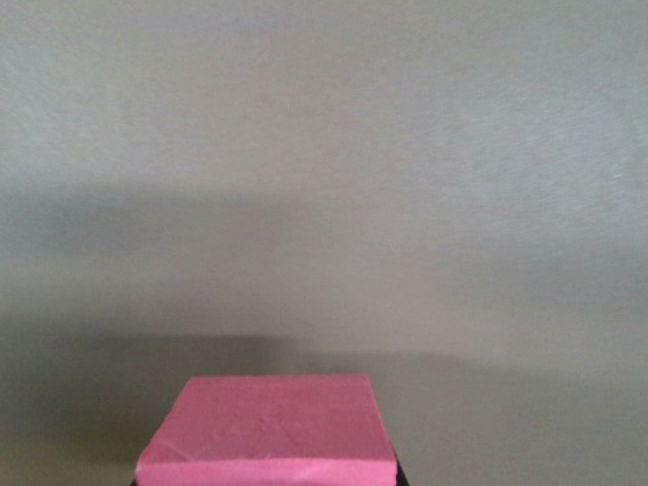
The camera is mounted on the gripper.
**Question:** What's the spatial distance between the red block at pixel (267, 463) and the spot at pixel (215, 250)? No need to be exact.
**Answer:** Somewhere around 13 cm.

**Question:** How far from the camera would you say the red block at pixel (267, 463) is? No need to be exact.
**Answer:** I'd estimate 11 cm.

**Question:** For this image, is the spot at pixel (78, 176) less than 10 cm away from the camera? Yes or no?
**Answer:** no

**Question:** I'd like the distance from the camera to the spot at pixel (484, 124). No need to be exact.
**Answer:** About 22 cm.

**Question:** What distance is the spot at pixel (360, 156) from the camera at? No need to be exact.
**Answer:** The depth is 22 cm.

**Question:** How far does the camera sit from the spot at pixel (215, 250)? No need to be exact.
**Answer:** Somewhere near 23 cm.

